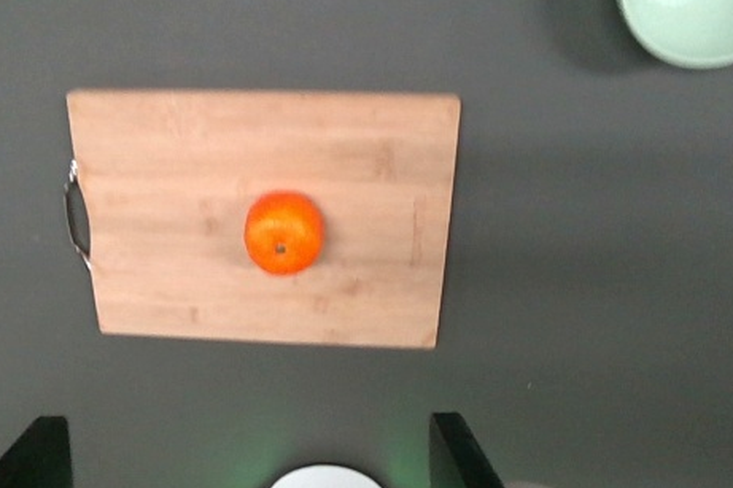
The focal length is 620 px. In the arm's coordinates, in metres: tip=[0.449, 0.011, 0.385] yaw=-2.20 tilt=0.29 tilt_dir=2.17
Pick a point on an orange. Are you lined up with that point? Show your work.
Orange: pixel (283, 229)
Spot straight below the gripper: (321, 135)
Offset right in the image ≈ -0.027 m
Offset up in the image ≈ -0.064 m
Image right, in the arm's axes = (cos(yaw), sin(yaw)) = (cos(-2.20), sin(-2.20)) = (-0.589, -0.808)
Image up, in the arm's axes = (-sin(yaw), cos(yaw)) = (0.808, -0.589)
Move = offset right × image right + offset up × image up = -0.027 × (-0.589, -0.808) + (-0.064) × (0.808, -0.589) = (-0.036, 0.060) m
Target = tip + move = (0.449, 0.011) + (-0.036, 0.060) = (0.413, 0.071) m
Distance to move = √((-0.036)² + 0.060²) = 0.070 m
Lined up (within 0.02 m)? 0.070 ≥ 0.02, so no
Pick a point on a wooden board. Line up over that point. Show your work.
Wooden board: pixel (175, 162)
Spot straight below the gripper: (321, 135)
Offset right in the image ≈ -0.127 m
Offset up in the image ≈ -0.024 m
Image right, in the arm's axes = (cos(yaw), sin(yaw)) = (cos(-2.20), sin(-2.20)) = (-0.589, -0.808)
Image up, in the arm's axes = (-sin(yaw), cos(yaw)) = (0.808, -0.589)
Move = offset right × image right + offset up × image up = -0.127 × (-0.589, -0.808) + (-0.024) × (0.808, -0.589) = (0.055, 0.117) m
Target = tip + move = (0.449, 0.011) + (0.055, 0.117) = (0.504, 0.128) m
Distance to move = √(0.055² + 0.117²) = 0.129 m
Lined up before moving (within 0.02 m)? 0.129 ≥ 0.02, so no
